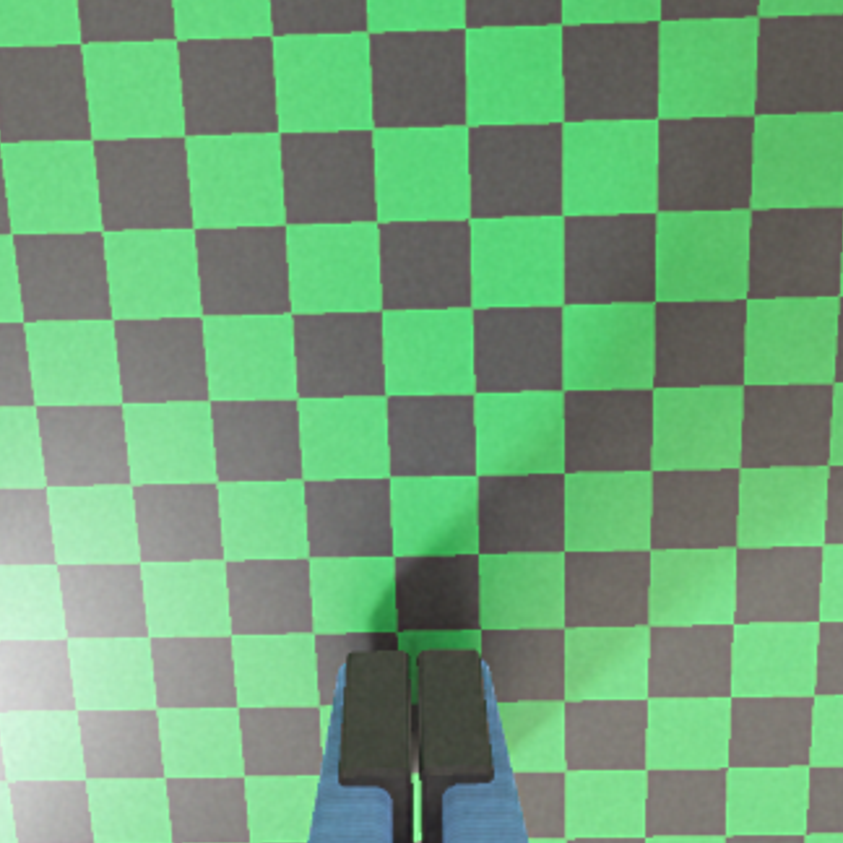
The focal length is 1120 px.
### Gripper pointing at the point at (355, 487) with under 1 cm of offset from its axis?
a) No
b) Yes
a)

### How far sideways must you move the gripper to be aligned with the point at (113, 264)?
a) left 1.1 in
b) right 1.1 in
a)

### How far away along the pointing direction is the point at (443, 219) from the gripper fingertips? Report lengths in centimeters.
0.6 cm

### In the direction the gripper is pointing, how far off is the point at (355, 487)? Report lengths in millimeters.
5 mm

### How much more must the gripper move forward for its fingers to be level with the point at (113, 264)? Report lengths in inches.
0.3 in

